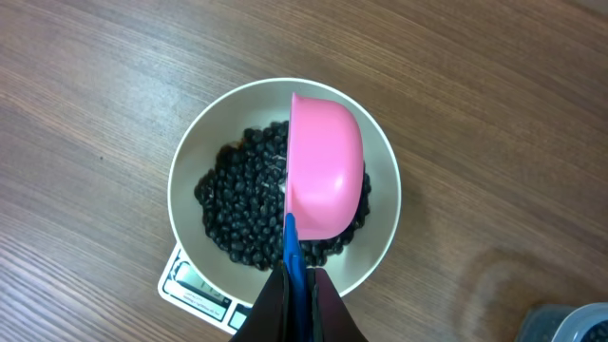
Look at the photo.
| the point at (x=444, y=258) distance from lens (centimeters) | 31 |
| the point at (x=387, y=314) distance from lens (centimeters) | 31 |
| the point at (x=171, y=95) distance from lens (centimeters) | 34 |
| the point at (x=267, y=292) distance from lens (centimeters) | 8 |
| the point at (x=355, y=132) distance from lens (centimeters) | 14 |
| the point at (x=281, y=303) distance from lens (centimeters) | 7 |
